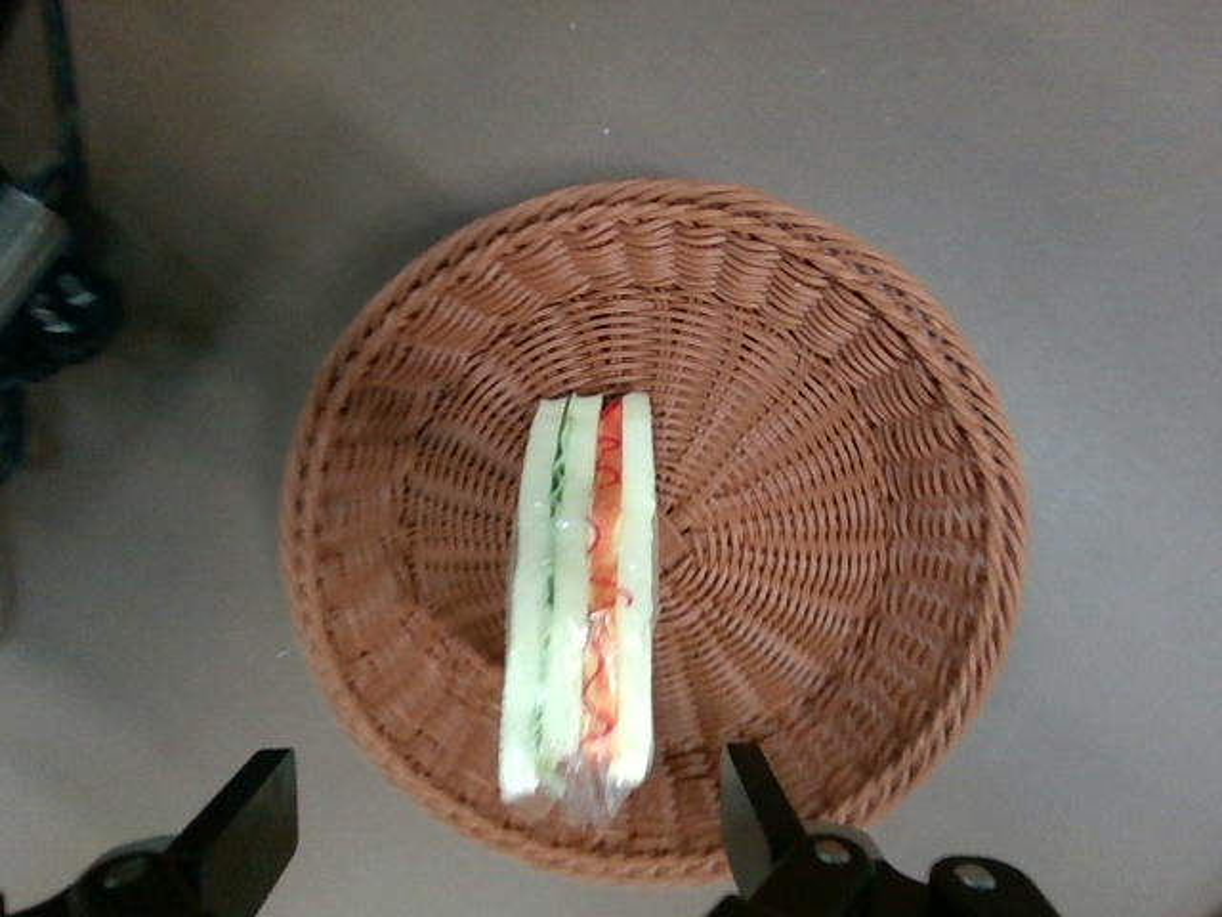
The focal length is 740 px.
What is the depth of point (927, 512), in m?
0.31
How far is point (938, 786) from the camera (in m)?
0.36
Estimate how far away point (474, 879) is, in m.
0.38
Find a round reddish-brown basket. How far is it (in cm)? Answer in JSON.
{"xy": [842, 478], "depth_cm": 31.8}
